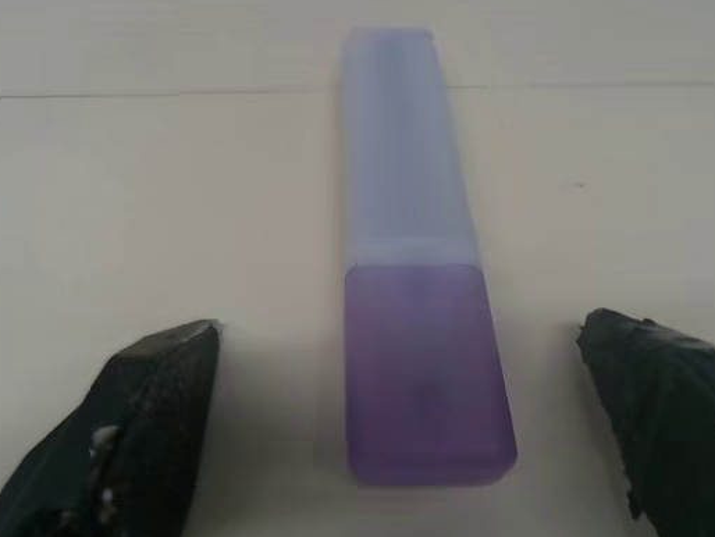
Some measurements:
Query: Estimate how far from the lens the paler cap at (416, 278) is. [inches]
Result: 3.9 inches
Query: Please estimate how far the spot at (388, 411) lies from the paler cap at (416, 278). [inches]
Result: 1.0 inches
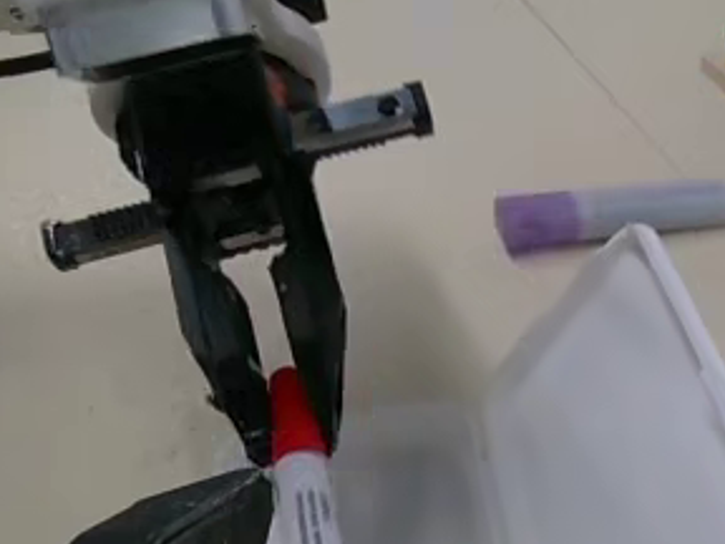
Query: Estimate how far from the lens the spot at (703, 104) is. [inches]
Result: 22.2 inches
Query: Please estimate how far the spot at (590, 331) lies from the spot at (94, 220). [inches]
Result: 5.8 inches
